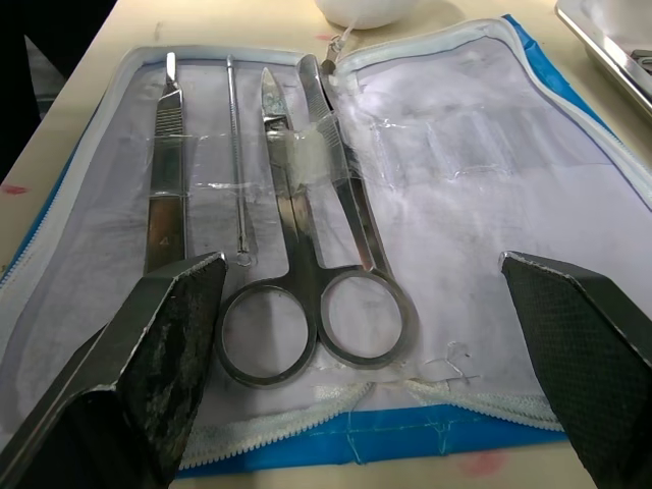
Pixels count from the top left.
The spot at pixel 436,313 to the spot at pixel 321,302, how far in cm?
2.8

So how far away from us is the blue surgical instrument pack near 337,193 in this picture in cm?
11.6

How far into the scene is the instruments near 306,256, counting from the camera in cm?
10.4

What's the z-distance of the spot at pixel 475,277 from the camera in cm?
9.9

What depth would a depth sensor at the camera report for the spot at pixel 291,129 in cm?
13.3

